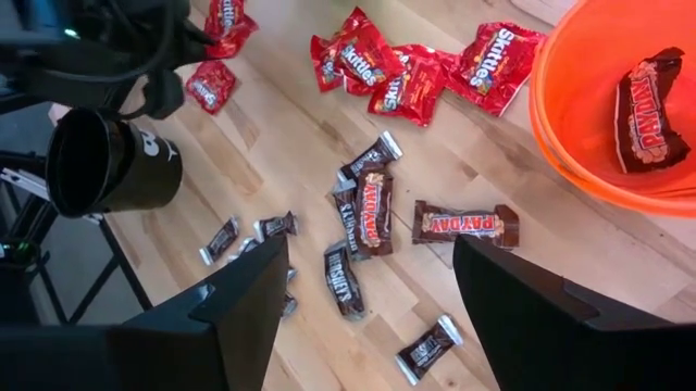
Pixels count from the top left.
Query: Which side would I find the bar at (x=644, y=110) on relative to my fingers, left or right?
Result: I'm going with right.
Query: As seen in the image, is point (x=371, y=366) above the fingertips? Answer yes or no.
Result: No.
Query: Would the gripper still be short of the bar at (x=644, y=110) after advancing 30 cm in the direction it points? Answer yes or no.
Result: No.
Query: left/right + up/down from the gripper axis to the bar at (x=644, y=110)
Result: Go 21.2 cm to the right and 2.2 cm up.
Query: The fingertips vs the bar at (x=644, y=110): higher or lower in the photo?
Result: In the photo, the fingertips appear lower than the bar at (x=644, y=110).
